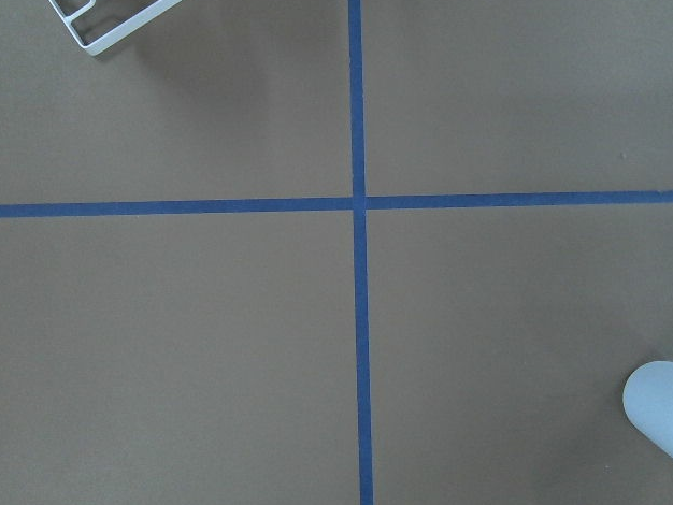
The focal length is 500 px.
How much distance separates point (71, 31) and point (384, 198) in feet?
0.86

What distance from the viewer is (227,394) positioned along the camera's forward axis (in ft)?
1.25

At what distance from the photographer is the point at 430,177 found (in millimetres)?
385

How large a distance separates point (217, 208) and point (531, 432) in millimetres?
295

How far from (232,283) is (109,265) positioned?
0.10 meters

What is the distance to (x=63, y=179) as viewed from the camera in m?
0.38

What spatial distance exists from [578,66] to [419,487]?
347 millimetres

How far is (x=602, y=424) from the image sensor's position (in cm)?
38.3

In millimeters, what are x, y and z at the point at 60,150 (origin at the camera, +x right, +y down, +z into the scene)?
(-211, -78, 382)

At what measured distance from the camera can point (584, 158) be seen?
38.6 cm

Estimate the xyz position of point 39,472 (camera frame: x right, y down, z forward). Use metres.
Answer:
(-0.226, 0.168, 0.379)

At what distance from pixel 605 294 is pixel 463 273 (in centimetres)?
11.1

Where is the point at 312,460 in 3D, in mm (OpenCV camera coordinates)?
(-18, 159, 381)

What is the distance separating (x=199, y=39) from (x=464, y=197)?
237 millimetres

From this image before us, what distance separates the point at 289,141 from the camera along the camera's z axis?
384mm

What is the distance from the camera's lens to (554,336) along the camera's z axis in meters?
0.38

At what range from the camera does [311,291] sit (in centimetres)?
38.3

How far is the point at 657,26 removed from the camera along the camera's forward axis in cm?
38.8
